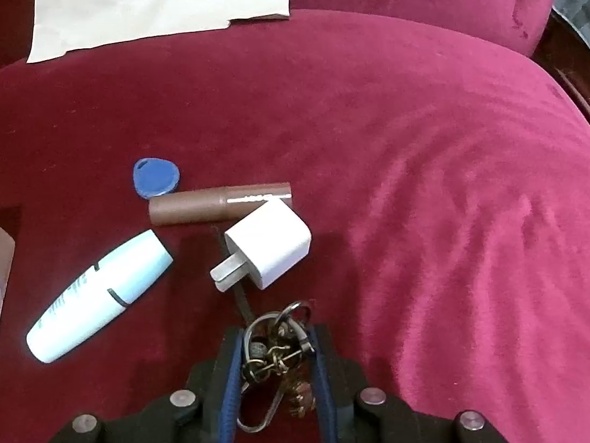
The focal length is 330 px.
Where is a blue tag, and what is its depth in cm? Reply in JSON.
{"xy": [156, 179], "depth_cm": 18.1}
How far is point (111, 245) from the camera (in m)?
0.17
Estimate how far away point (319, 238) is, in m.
0.17
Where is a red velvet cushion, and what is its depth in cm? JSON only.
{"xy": [444, 199], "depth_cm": 18.7}
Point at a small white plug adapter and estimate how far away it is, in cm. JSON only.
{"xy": [270, 245], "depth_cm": 14.2}
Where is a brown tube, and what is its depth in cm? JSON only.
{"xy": [222, 204], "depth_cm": 16.5}
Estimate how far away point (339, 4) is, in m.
0.31
